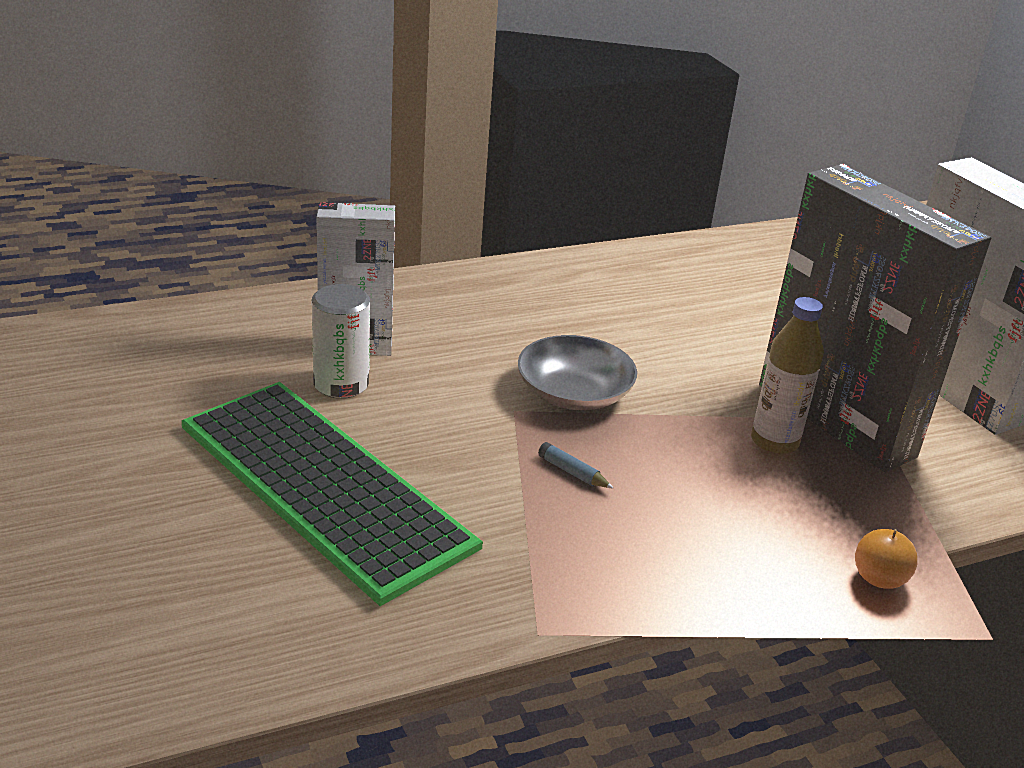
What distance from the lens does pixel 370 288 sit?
1.431 m

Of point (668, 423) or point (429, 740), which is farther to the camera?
point (429, 740)

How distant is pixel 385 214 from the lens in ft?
4.567

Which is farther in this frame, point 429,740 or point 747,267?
point 429,740

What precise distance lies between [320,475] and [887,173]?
2.994m

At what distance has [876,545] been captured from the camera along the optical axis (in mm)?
1176

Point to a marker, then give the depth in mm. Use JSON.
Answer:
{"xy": [572, 465], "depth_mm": 1304}

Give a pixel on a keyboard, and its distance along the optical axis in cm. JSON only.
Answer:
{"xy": [333, 491], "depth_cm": 123.4}

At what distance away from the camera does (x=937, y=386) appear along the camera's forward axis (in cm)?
132.9

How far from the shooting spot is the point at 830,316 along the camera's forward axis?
1366mm

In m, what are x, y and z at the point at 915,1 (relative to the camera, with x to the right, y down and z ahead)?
(1.185, -1.123, 3.492)

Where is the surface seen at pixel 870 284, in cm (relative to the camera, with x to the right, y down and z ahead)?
(39.3, -10.9, 130.5)

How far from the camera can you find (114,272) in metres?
3.489

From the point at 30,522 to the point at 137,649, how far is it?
0.712 feet

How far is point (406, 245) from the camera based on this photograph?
9.328 feet

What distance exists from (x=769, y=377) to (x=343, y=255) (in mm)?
514

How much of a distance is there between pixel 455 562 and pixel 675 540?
0.767 ft

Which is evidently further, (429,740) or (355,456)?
(429,740)

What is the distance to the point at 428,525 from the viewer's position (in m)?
1.201
